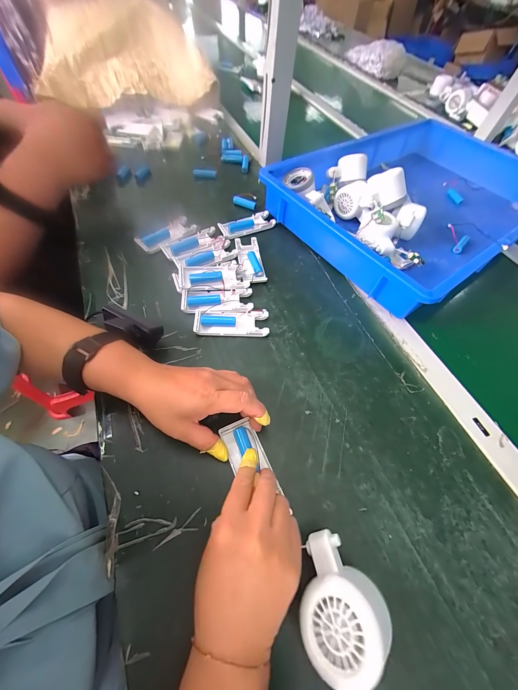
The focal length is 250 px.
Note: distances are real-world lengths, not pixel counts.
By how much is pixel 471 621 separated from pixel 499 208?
0.726 metres

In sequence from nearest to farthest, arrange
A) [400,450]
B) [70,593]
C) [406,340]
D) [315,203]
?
[70,593], [400,450], [406,340], [315,203]

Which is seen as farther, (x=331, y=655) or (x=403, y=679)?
(x=403, y=679)

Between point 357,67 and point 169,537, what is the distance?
162.3 cm

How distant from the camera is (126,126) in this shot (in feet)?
2.017

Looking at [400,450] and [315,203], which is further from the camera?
[315,203]

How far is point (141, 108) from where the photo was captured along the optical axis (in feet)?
2.186

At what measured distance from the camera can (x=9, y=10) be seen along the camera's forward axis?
1.014m

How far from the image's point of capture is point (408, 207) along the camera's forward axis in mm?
433

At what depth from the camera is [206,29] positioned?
1.424 meters

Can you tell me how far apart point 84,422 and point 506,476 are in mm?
1176

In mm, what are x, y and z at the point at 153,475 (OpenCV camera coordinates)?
(-112, 139, 267)

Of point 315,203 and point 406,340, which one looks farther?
point 315,203

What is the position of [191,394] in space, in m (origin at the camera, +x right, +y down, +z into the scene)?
(-0.066, 0.048, 0.244)

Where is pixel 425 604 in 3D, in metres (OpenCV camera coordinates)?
(0.152, 0.237, 0.229)

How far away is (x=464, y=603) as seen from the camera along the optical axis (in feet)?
0.765

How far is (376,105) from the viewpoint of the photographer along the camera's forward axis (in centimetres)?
109.3

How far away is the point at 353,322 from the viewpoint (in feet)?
1.266

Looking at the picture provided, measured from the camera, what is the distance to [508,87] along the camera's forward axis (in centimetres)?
64.2

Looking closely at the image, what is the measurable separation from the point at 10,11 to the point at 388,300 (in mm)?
1863

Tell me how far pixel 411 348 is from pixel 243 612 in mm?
353

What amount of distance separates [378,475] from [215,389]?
20.7 cm

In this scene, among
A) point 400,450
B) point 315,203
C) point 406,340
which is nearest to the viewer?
point 400,450
